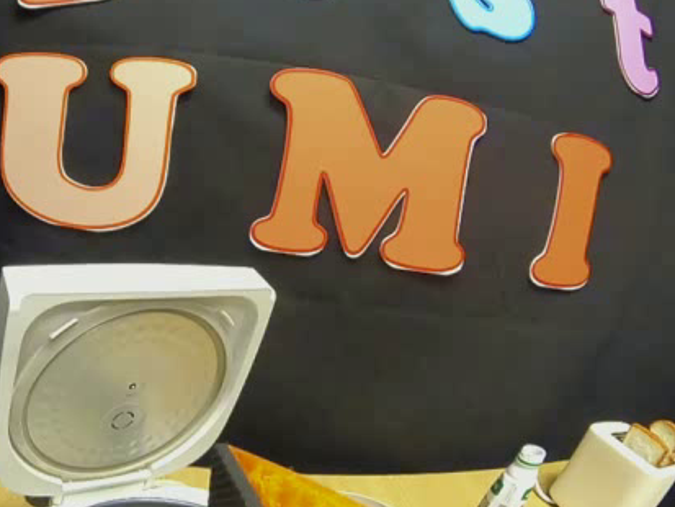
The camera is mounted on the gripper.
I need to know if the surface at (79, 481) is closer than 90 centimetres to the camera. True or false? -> true
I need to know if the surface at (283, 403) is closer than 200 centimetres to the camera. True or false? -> true
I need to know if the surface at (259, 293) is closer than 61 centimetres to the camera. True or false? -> true
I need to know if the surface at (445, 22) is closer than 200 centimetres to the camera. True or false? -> true
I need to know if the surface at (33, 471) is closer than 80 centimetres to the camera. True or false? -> true
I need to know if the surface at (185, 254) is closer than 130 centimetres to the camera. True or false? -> true
